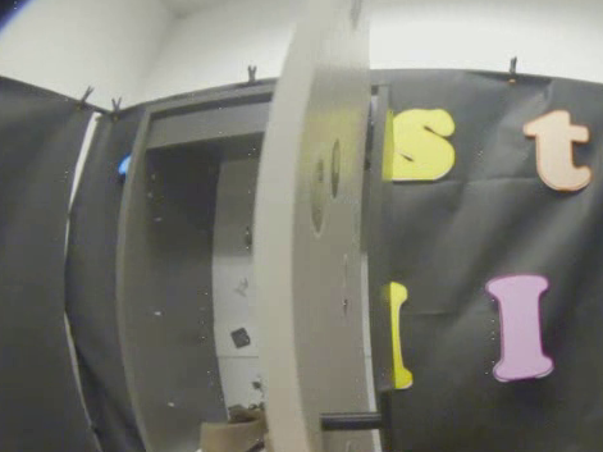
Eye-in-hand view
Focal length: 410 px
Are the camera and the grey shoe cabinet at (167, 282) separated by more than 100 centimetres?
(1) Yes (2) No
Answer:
2
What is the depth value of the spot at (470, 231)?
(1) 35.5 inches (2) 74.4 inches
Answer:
1
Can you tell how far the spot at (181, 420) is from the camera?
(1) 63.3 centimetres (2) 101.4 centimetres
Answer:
1
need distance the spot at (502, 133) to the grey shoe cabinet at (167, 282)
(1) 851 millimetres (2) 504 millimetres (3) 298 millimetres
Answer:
1
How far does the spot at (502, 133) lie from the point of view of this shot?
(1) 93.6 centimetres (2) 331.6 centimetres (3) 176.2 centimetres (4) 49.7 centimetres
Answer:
1
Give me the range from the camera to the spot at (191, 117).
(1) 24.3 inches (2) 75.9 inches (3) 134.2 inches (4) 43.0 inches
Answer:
1
